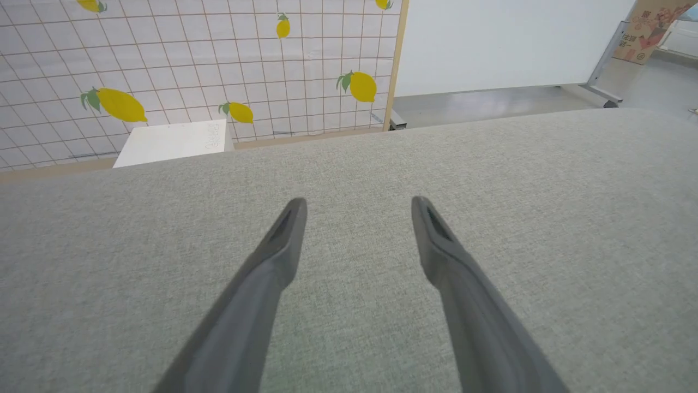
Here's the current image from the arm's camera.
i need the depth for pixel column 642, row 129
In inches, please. Its depth is about 12.5 inches.
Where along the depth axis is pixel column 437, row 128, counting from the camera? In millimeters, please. Roughly 296 millimeters.
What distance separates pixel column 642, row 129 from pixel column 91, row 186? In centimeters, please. It comes to 59.0 centimeters.
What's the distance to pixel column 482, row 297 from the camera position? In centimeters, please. About 6.3 centimeters from the camera.
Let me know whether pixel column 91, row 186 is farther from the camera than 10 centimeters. Yes.
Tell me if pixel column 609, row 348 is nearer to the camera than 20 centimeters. Yes.
